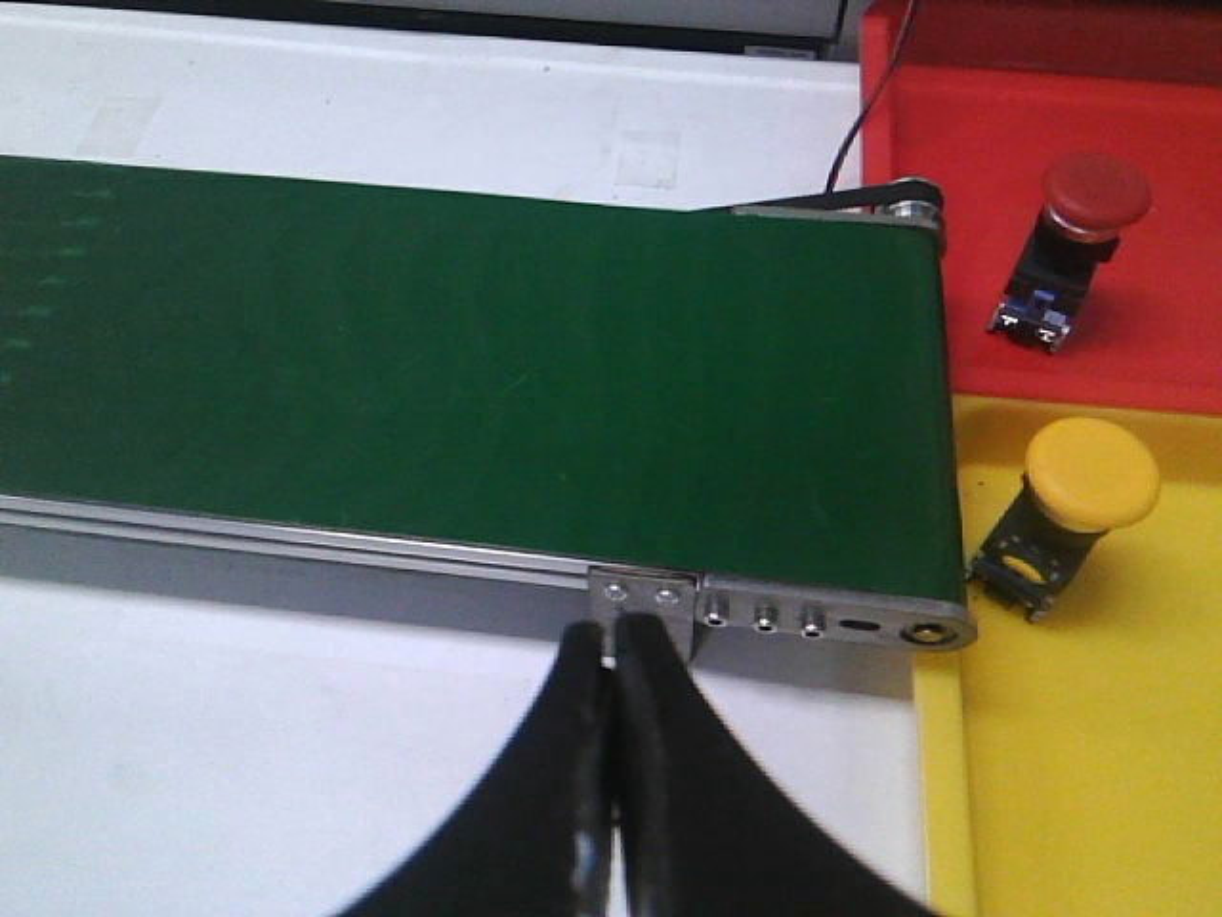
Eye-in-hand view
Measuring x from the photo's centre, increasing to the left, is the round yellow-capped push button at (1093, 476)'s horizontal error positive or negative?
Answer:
negative
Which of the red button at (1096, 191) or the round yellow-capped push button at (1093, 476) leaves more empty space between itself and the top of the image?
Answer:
the round yellow-capped push button
